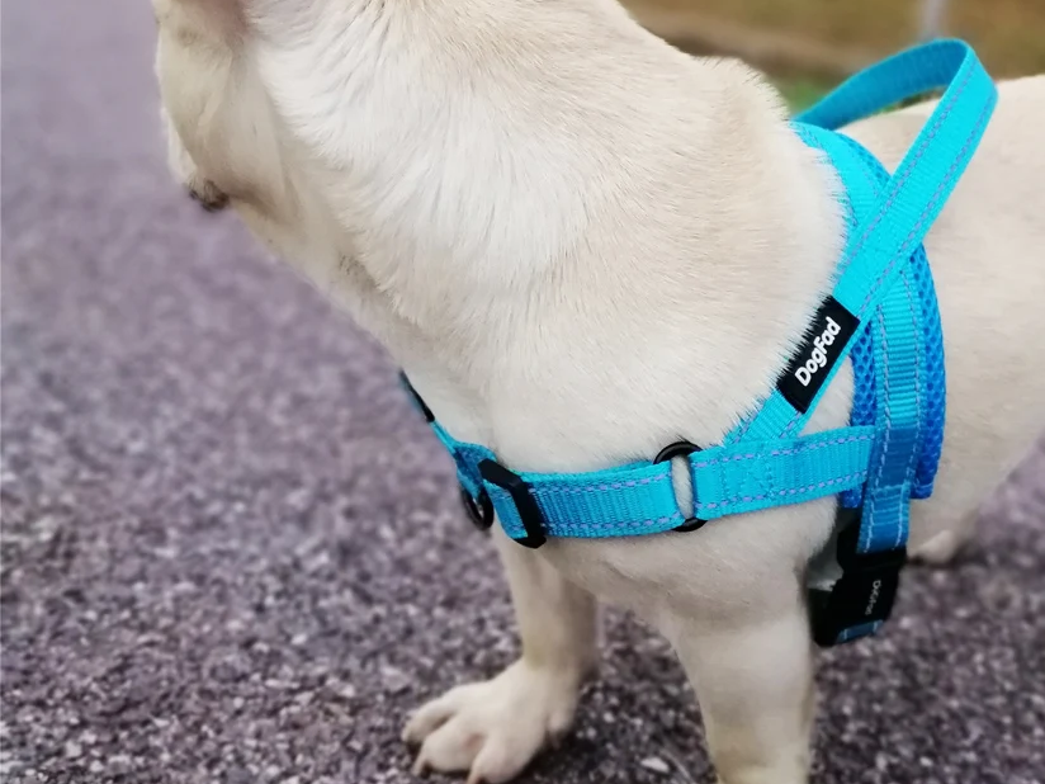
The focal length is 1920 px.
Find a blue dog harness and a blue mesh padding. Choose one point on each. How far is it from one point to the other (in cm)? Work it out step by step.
Blue dog harness: pixel (838, 329), depth ≈ 71.1 cm
Blue mesh padding: pixel (926, 368), depth ≈ 73.9 cm
Offset in the image plane ≈ 4.0 cm
Depth offset = 73.9 − 71.1 = 2.8 cm
Total distance = √(offset in the image plane² + depth offset²) = √(4.0² + 2.8²) = 4.9 cm
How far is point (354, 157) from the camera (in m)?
0.677
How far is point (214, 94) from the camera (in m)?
0.701
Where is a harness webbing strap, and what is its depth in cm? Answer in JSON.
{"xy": [655, 482], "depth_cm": 68.4}
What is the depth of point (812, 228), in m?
0.724
